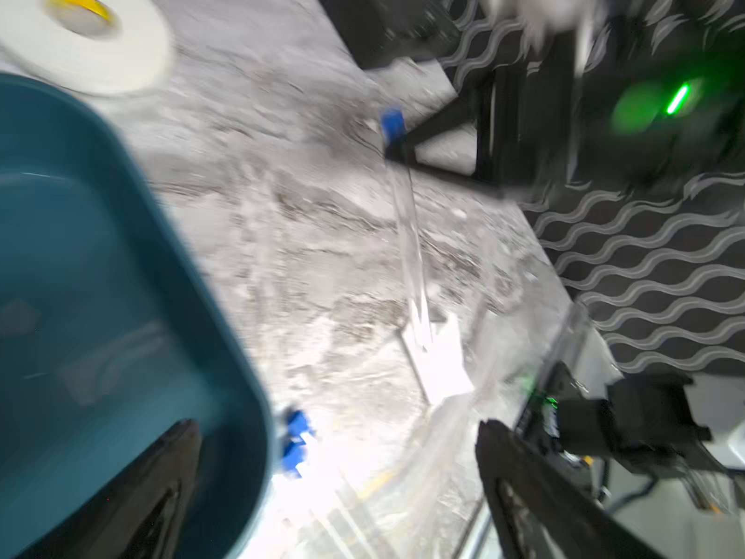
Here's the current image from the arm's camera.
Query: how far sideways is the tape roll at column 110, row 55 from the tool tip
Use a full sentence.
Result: Centering the tool tip on the tape roll at column 110, row 55 calls for a sideways translation of 176 millimetres left.
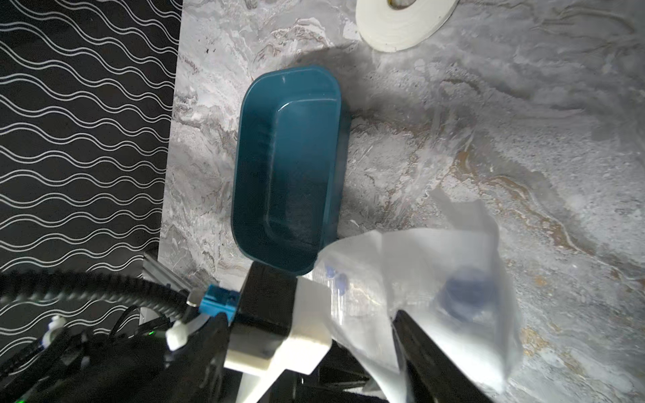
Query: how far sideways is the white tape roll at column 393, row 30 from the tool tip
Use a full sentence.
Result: Centering the tool tip on the white tape roll at column 393, row 30 calls for a sideways translation of 96 millimetres right.
